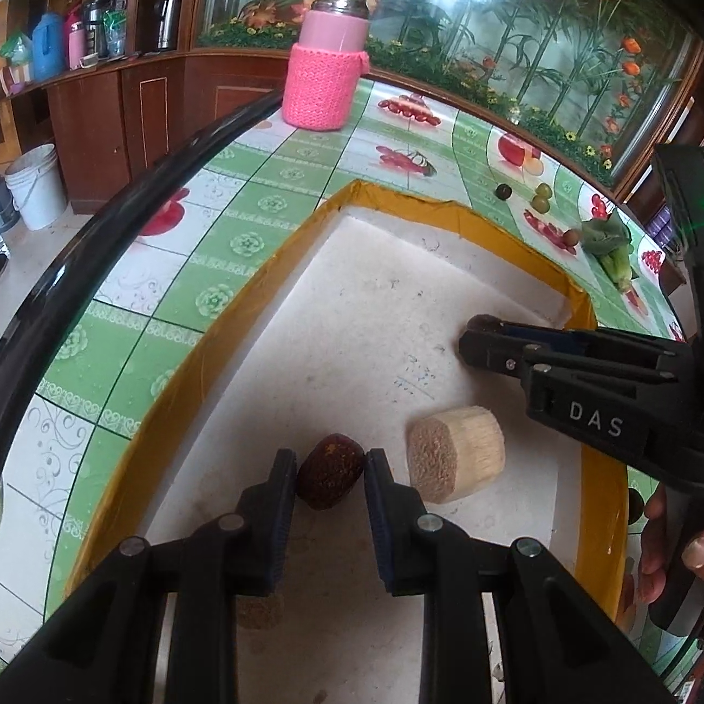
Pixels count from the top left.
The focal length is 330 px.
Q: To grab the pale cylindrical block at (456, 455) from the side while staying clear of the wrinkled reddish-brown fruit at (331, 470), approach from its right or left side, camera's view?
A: right
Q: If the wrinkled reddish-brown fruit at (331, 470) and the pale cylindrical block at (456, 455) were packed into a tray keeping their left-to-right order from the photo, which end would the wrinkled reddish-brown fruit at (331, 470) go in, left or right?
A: left
